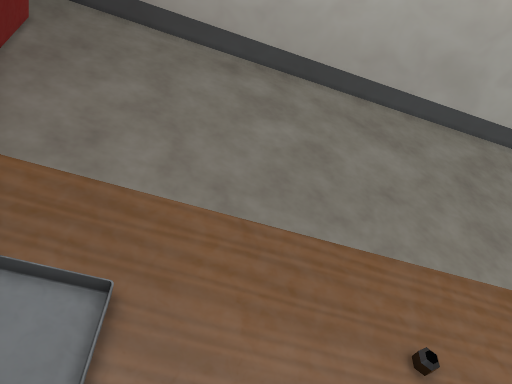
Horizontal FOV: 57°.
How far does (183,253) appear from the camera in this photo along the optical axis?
1.14 metres

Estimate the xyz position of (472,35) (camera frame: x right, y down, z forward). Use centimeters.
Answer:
(162.6, -117.5, 353.4)

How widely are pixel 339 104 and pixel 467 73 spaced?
1.05m

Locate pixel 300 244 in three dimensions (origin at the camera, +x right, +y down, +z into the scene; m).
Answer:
(0.121, 0.143, 1.285)

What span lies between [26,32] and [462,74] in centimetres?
322.0

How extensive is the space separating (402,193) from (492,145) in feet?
4.95

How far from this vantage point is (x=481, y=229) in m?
3.24

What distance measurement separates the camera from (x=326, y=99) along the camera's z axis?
12.298ft

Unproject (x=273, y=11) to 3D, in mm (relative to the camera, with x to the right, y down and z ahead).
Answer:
(129, -1334, 3477)

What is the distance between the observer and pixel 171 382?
918mm

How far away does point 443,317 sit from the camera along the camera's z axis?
127.6cm

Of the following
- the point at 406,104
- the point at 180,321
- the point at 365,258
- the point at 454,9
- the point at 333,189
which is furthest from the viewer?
the point at 406,104

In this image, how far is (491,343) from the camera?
126.9 centimetres

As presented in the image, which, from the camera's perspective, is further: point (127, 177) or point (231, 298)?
point (127, 177)

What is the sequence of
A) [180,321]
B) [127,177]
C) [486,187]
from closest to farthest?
[180,321]
[127,177]
[486,187]

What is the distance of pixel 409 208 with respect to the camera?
3.13m

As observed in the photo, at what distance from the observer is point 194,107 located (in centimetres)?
310.1

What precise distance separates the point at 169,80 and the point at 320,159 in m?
1.16

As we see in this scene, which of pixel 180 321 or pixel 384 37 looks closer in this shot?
pixel 180 321

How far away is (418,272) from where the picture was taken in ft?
4.48

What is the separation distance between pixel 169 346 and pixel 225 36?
3061 mm

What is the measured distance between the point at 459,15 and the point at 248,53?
158.2 cm

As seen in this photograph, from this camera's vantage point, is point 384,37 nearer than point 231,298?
No
